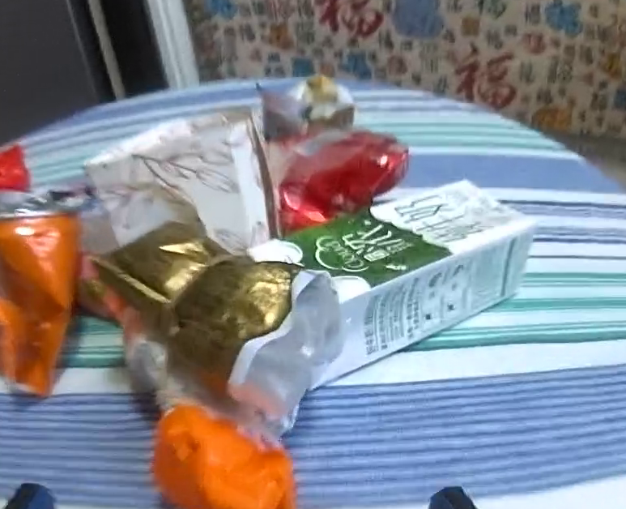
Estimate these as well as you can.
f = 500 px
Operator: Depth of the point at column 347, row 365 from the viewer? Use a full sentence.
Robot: The estimated depth of the point at column 347, row 365 from the camera is 18.2 cm.
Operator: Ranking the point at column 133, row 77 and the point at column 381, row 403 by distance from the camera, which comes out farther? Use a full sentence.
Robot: In terms of distance to the camera, between the point at column 133, row 77 and the point at column 381, row 403 the larger belongs to the point at column 133, row 77.
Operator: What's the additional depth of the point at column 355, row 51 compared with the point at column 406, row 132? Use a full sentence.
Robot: The range offset of the point at column 355, row 51 beyond the point at column 406, row 132 is 49.2 cm.
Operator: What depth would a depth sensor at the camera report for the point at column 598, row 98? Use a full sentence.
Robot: From where the picture was taken, the point at column 598, row 98 is about 81.2 cm away.
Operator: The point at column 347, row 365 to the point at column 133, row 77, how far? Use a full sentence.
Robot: The Euclidean distance from the point at column 347, row 365 to the point at column 133, row 77 measures 89.2 cm.
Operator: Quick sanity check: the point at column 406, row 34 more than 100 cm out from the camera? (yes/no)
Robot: No.
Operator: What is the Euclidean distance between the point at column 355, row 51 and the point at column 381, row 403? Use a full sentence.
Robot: The direct distance between the point at column 355, row 51 and the point at column 381, row 403 works out to 81.7 cm.
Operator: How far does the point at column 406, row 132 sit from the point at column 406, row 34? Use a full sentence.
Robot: Going straight from the point at column 406, row 34 to the point at column 406, row 132 covers 55.5 cm.
